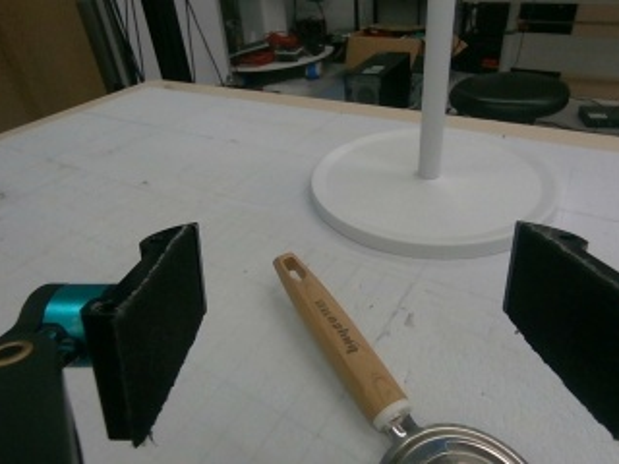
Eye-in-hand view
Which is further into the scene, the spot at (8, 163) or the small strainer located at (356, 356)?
spot at (8, 163)

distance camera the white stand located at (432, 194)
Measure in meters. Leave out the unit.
0.343

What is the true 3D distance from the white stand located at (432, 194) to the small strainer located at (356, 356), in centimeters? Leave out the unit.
18.4

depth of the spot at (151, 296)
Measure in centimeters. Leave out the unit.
7.5

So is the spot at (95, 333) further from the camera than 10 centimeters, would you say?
no

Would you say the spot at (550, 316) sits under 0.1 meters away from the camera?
yes

